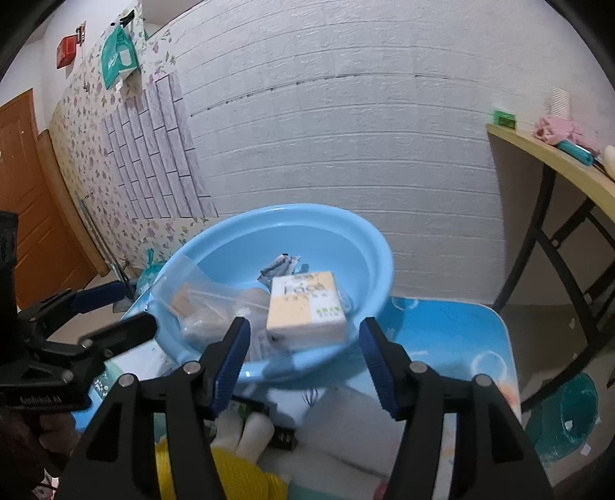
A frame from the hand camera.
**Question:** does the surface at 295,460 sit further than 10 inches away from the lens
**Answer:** No.

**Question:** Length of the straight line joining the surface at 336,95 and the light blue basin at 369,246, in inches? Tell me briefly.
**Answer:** 18.5 inches or so.

